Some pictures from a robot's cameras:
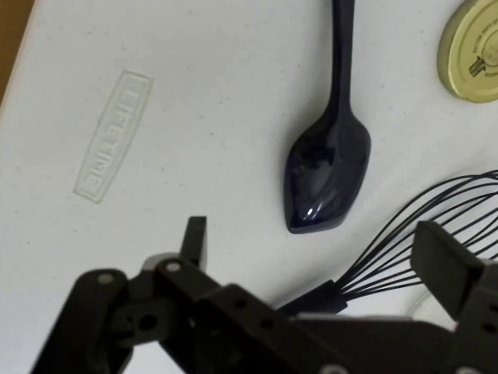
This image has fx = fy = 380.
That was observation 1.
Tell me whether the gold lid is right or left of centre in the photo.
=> right
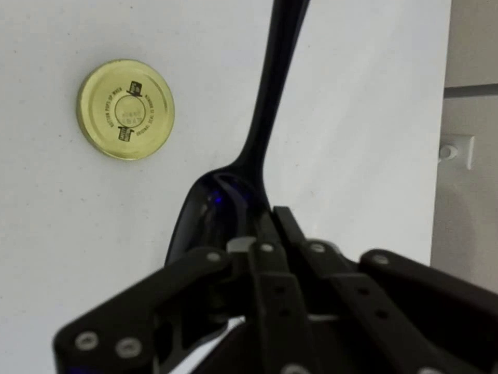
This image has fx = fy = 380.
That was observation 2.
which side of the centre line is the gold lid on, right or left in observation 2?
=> left
